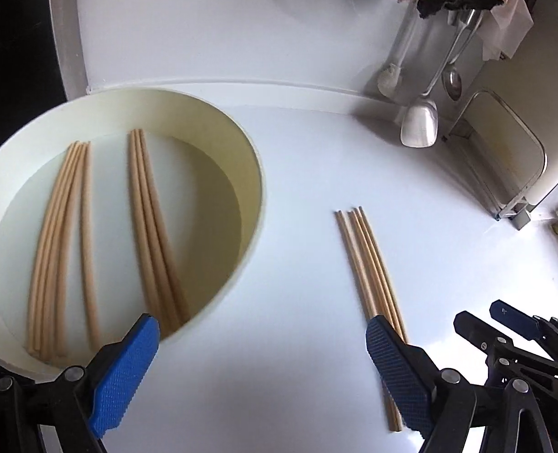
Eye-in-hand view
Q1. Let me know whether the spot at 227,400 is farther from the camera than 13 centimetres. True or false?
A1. true

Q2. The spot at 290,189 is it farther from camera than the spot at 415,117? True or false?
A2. false

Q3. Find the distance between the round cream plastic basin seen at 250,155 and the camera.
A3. 22.1 centimetres

